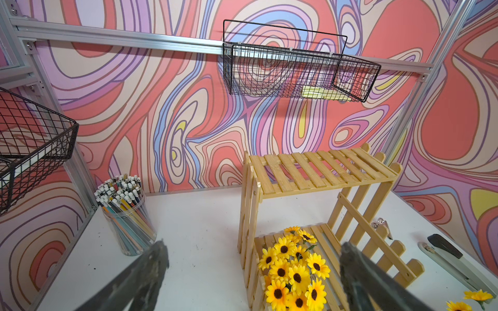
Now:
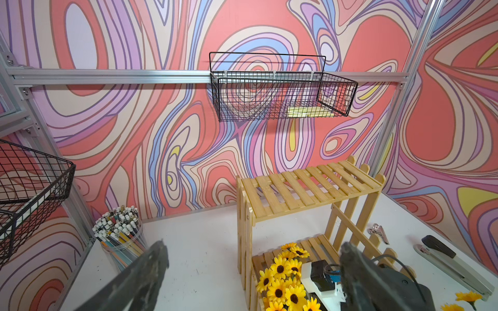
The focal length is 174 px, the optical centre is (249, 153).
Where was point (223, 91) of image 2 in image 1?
[235, 65]
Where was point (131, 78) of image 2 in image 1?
[140, 42]
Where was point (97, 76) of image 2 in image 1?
[104, 36]
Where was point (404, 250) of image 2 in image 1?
[408, 247]
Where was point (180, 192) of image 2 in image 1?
[183, 169]
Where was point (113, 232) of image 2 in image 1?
[114, 199]
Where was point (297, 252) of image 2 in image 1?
[304, 235]
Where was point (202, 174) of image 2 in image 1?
[207, 153]
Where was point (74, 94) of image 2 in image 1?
[80, 55]
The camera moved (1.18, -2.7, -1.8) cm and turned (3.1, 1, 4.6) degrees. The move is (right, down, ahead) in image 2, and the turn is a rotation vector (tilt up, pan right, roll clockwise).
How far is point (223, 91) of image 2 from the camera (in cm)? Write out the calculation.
Same point in image 1: (235, 65)
Lens distortion: small, but non-square pixels can throw off triangulation
Depth ≈ 55.0 cm
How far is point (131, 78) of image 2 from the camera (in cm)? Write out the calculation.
Same point in image 1: (140, 42)
Lens distortion: small, but non-square pixels can throw off triangulation
Depth ≈ 44.1 cm
